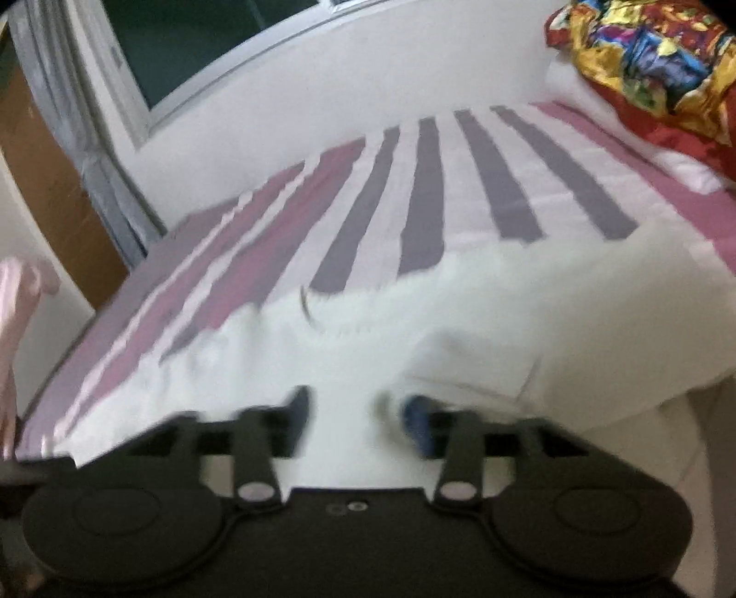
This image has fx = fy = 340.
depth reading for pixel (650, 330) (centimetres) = 16.4
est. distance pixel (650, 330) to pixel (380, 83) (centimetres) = 94.5
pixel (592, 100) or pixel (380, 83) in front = pixel (592, 100)
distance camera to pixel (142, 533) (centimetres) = 3.8
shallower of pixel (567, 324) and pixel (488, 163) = pixel (567, 324)
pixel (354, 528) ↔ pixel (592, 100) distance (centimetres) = 67.8
